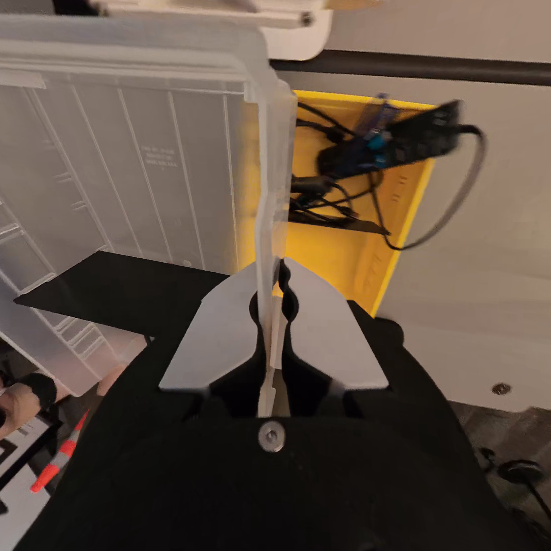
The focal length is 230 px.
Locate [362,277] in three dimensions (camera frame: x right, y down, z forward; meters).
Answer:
(0.155, 0.004, 0.413)

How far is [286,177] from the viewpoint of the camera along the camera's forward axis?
12.3 centimetres

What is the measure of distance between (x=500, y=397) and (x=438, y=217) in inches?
17.94

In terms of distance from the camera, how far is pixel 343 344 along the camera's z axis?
0.252 feet

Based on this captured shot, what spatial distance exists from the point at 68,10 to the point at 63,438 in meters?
2.652

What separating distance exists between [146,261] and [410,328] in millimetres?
489

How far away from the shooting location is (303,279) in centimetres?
10.9

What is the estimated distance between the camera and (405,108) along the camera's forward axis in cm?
24.3

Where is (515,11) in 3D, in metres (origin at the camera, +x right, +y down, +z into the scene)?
(0.281, -0.308, 0.270)

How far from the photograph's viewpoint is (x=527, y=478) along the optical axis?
1.576m

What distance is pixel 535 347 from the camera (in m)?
0.450

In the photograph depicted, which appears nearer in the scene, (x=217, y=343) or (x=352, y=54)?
(x=217, y=343)

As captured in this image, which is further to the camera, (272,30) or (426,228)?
(426,228)

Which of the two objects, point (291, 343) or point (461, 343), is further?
point (461, 343)

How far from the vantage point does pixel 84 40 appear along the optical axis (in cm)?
7.2

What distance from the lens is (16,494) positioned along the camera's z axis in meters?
1.607

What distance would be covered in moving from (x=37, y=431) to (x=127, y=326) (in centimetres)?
96.0

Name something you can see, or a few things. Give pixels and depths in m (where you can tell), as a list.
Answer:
- yellow bin (396,238): 0.306 m
- clear plastic bin (134,167)
